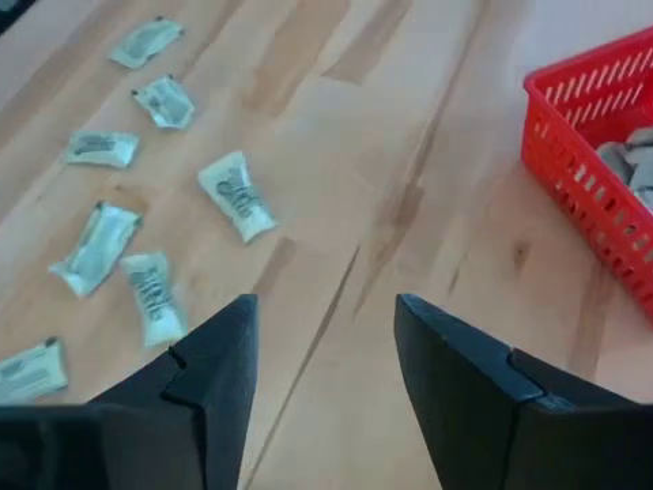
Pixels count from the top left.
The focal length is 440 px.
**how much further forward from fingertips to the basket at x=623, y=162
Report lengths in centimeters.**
14.6 cm

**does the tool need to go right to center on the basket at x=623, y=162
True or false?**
true

